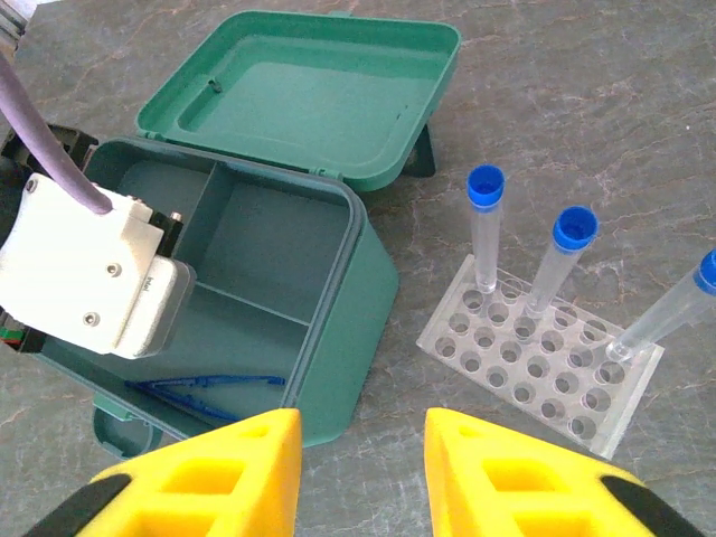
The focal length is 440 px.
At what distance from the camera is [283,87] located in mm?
350

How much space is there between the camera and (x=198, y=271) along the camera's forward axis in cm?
29.7

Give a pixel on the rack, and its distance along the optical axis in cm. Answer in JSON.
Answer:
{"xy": [503, 370], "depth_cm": 30.6}

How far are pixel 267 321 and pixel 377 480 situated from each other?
0.143m

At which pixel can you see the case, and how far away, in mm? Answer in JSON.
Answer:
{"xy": [348, 324], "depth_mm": 257}

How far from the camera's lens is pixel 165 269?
0.170 m

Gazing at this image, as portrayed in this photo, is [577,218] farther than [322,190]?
No

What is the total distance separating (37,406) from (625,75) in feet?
1.997

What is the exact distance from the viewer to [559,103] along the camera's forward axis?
36.7 cm

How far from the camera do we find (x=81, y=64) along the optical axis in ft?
1.866

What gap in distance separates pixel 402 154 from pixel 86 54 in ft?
1.769

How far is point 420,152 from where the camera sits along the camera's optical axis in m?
0.359

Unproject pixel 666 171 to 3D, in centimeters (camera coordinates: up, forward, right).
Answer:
(7.0, 32.6, 22.9)

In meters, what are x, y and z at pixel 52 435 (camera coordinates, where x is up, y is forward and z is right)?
(-0.158, 0.401, -0.288)

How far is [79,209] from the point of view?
0.562 feet

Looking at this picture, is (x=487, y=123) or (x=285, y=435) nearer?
(x=285, y=435)

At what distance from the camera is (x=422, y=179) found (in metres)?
0.380

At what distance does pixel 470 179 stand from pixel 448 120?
0.224 meters

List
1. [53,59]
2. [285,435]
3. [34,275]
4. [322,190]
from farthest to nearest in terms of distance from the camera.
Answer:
[53,59] > [322,190] > [34,275] > [285,435]
